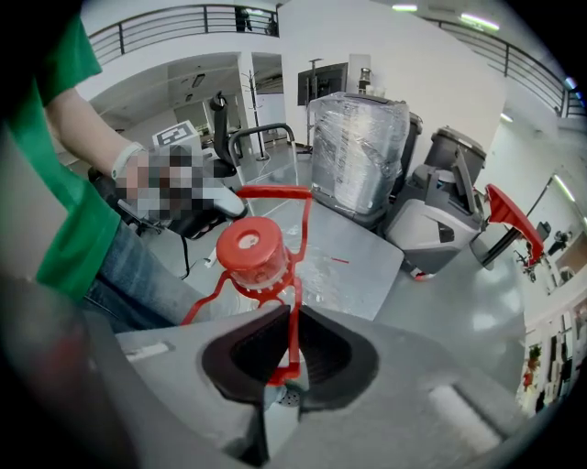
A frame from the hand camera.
Q: What distance separates the spot at (245, 175) from the spot at (317, 276) in mm?
A: 2273 mm.
Q: Camera distance of the spot at (193, 275) in mm?
A: 1114 mm.
Q: Work out which of the spot at (245, 175) and the spot at (317, 276) is closer to the camera.
A: The spot at (317, 276).
Q: What's the depth to the spot at (247, 169) in mm?
A: 2521 mm.
Q: Along the optical axis, what's the offset from the spot at (270, 178) to the spot at (196, 254) in mm?
A: 232 mm.
Q: What's the z-distance of the spot at (171, 219) from the camera in mm?
A: 160 mm.
Q: If you measured straight from the spot at (196, 254) to the spot at (193, 275) with a ruler, what would you get in mm?
A: 243 mm.
